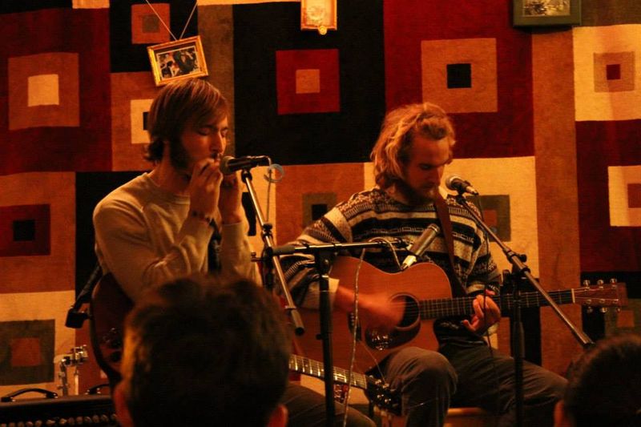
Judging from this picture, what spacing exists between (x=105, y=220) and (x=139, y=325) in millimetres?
3124

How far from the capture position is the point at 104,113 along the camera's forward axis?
7.61 meters

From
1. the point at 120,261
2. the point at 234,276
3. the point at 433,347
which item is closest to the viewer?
the point at 234,276

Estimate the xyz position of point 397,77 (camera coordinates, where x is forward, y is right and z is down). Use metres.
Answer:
(7.58, 0.35, -0.63)

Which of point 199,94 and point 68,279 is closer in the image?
point 199,94

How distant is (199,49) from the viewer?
7516 mm

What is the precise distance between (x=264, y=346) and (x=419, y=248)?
3315mm

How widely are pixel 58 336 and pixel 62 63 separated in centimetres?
127

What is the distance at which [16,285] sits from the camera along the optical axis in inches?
298

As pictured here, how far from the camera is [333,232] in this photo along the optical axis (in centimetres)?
672

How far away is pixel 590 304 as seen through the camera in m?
6.57

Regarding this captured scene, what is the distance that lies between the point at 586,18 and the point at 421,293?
5.63ft

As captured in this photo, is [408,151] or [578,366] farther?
[408,151]

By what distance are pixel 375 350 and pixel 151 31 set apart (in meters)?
2.07

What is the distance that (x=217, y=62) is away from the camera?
760 centimetres

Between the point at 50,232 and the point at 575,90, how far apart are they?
2496 millimetres

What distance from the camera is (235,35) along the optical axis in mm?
7609

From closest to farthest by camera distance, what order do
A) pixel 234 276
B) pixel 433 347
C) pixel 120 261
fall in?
pixel 234 276
pixel 120 261
pixel 433 347

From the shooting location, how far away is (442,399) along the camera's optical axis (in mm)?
5809

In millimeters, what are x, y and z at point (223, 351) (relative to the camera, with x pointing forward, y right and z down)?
(2010, -118, 169)

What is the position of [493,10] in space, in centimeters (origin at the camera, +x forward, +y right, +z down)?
(755, 79, -94)

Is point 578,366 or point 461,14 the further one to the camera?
point 461,14

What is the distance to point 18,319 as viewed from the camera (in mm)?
7586
